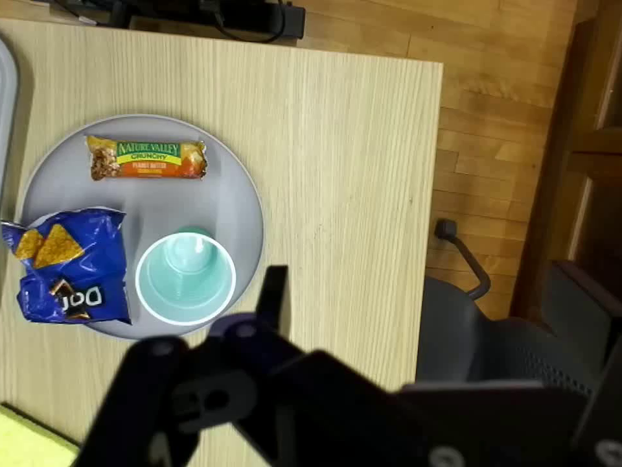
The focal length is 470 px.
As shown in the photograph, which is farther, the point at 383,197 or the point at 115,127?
the point at 383,197

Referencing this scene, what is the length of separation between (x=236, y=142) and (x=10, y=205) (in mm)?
256

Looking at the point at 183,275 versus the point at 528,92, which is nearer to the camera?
the point at 183,275

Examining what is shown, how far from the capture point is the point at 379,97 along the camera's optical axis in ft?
1.900

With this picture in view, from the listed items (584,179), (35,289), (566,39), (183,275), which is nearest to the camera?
(35,289)

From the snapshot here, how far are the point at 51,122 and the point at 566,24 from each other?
141.2 centimetres

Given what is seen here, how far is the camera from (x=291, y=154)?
57.5cm

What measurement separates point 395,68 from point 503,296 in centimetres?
112.6

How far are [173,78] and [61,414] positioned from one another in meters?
0.423

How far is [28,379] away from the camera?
573mm

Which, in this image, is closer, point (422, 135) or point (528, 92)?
point (422, 135)

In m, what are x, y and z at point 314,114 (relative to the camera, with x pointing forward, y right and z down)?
(0.570, 0.005, -0.144)

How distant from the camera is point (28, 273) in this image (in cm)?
51.7

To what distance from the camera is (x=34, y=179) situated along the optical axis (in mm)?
520

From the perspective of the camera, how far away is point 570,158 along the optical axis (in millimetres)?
1290

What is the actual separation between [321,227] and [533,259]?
1029mm

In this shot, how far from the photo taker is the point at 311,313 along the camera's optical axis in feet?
2.034

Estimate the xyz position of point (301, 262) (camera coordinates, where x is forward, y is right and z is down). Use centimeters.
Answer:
(60.4, -1.2, 3.7)

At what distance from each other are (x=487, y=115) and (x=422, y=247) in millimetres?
901

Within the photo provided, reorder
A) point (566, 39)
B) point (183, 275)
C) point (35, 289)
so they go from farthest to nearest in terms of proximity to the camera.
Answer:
point (566, 39) → point (183, 275) → point (35, 289)

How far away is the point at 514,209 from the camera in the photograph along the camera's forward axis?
1.439m

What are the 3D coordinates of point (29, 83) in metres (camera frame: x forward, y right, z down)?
(0.513, -0.299, -0.160)

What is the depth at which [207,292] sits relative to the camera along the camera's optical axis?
53.6cm
